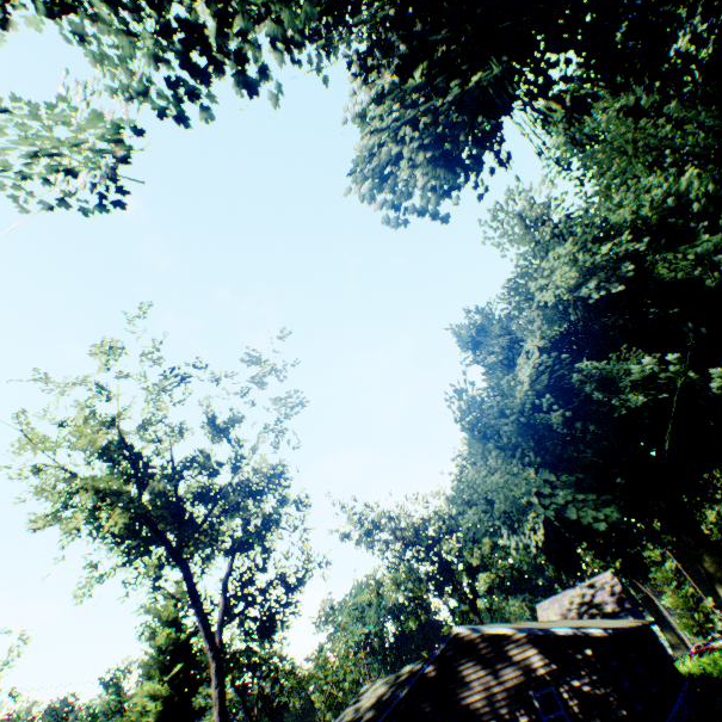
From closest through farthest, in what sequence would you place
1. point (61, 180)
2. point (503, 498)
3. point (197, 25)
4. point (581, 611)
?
point (197, 25)
point (61, 180)
point (503, 498)
point (581, 611)

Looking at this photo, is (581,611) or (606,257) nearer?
(606,257)

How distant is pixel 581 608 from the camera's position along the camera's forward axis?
156ft

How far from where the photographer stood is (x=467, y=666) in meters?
17.6

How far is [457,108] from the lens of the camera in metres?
7.38

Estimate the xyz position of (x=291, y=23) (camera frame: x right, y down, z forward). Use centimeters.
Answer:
(-120, -584, 672)

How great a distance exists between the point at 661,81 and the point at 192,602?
78.0 feet

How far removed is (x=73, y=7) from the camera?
21.4 ft

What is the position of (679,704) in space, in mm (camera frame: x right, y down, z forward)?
(18019, 19456, 21210)

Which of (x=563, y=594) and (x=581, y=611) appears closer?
(x=581, y=611)

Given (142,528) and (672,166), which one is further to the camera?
(142,528)

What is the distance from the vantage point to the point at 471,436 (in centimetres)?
2017

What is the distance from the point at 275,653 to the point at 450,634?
3958cm

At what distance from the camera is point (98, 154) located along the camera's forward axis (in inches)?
307

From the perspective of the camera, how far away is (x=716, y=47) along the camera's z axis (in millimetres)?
14596

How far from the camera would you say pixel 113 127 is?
25.4 ft

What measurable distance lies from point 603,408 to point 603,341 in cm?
359

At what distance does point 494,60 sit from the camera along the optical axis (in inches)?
219

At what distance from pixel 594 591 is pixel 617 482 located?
41.0m

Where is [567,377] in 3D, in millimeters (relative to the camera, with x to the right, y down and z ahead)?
(10079, 837, 18612)

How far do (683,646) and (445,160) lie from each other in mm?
106601

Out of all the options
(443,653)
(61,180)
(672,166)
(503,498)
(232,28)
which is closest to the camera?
(232,28)

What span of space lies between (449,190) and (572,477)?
2083cm
